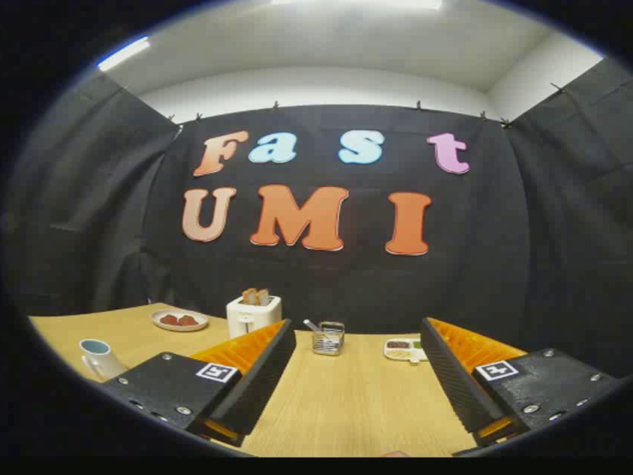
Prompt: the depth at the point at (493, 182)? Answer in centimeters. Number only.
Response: 80.4

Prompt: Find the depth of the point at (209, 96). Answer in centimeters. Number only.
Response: 156.3

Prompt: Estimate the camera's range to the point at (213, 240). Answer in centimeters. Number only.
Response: 96.2

